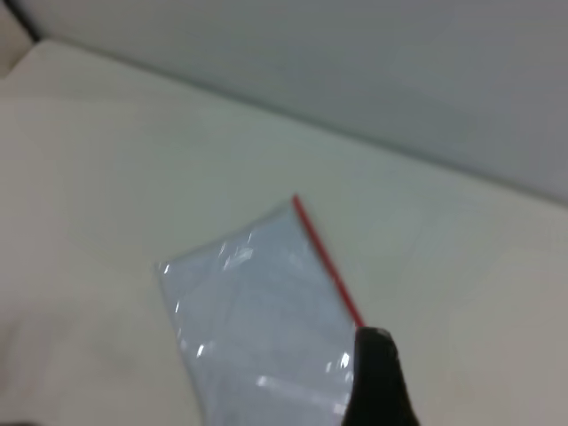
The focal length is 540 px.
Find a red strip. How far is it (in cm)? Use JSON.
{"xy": [328, 264], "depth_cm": 73.5}
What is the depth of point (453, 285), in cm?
70.0
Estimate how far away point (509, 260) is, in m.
0.706
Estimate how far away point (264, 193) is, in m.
0.805
